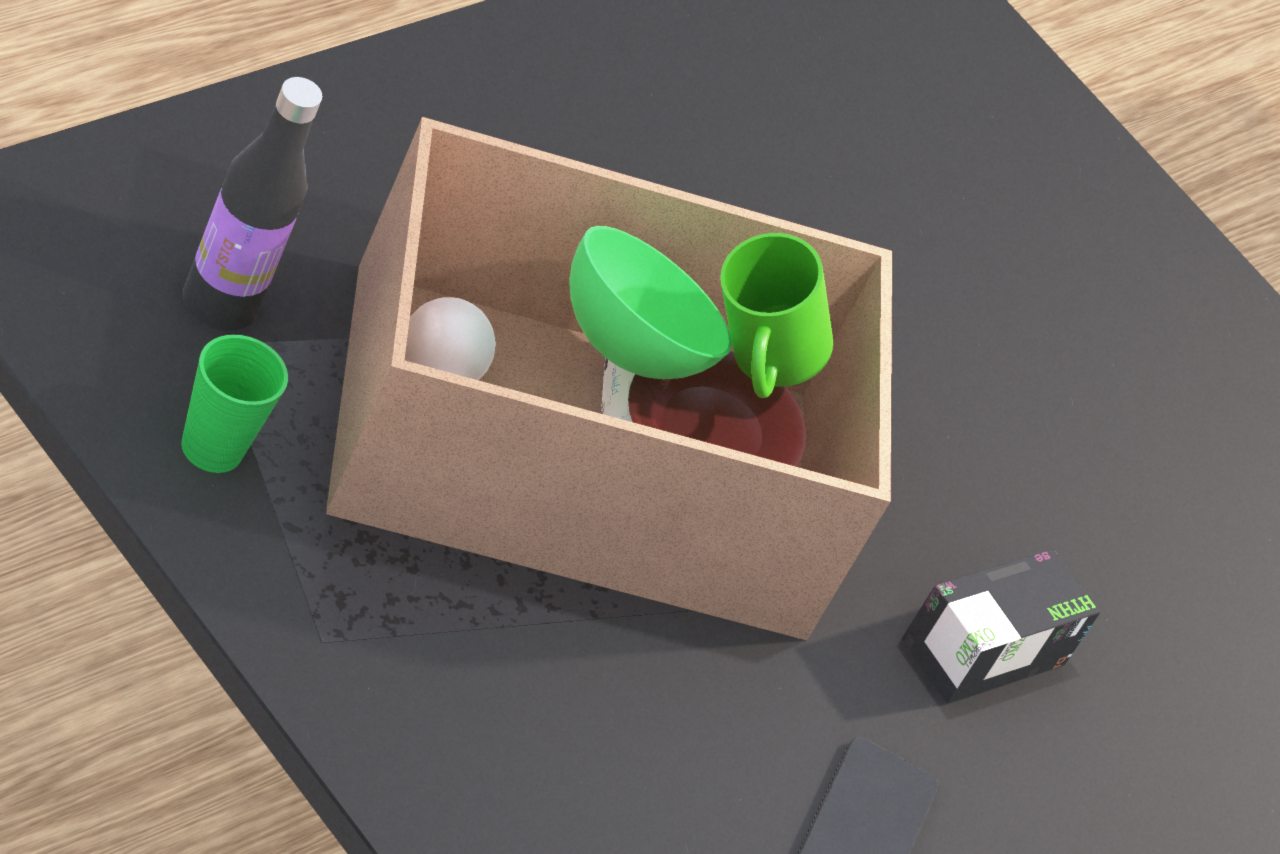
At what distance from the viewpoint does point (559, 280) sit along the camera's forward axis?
123.62 inches

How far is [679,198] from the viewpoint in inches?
120.83

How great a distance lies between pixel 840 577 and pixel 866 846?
0.673 feet

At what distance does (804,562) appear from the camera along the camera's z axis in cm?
298.9

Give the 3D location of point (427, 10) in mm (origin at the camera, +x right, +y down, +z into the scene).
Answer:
(-252, -493, 4771)

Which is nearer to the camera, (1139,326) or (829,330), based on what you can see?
(829,330)

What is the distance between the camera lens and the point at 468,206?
10.124 feet

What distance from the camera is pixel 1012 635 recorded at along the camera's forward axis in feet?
9.950

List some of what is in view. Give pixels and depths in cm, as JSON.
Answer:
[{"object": "box", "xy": [1000, 625], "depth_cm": 303.5}, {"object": "ball", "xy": [451, 337], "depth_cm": 303.9}]

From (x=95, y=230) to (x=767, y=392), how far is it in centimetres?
53.4

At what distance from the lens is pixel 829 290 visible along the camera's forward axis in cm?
313.4

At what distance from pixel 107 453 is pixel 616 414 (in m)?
0.390

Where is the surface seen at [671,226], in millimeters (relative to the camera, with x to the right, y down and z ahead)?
(24, -154, 3091)

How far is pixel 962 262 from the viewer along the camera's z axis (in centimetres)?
339.3

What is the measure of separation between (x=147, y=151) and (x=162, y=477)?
13.02 inches

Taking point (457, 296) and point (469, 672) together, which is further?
point (457, 296)

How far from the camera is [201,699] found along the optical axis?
13.118ft

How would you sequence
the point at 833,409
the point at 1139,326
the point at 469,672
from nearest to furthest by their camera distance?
the point at 469,672 → the point at 833,409 → the point at 1139,326
